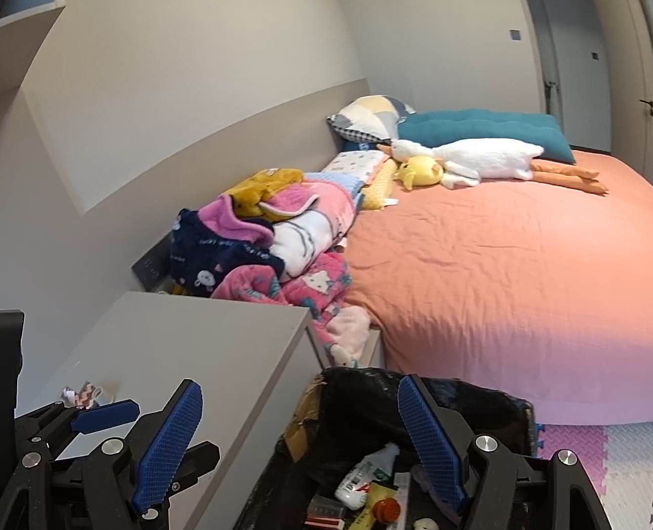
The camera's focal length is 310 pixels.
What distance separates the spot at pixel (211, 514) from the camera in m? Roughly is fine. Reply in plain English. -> Close to 0.23 m.
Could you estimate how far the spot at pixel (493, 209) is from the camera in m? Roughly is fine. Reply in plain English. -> Maybe 1.06 m.
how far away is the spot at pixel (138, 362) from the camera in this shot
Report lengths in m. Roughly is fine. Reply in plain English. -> That's 0.42 m.
